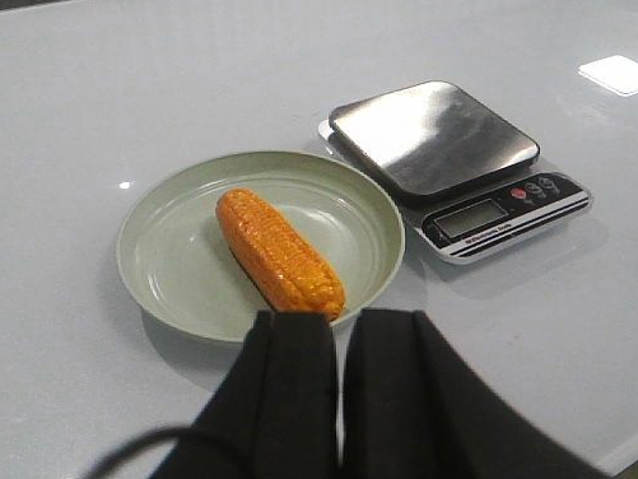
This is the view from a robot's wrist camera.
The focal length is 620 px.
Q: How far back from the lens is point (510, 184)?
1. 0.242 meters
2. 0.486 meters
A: 2
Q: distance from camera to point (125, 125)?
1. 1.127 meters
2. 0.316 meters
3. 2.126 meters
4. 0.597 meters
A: 4
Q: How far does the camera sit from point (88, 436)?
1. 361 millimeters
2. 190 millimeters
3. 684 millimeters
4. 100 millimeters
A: 1
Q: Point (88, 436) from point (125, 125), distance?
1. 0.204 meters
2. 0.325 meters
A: 2
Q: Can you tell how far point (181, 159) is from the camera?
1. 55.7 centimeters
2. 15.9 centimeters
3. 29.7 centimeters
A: 1
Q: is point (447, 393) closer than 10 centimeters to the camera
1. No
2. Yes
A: 2
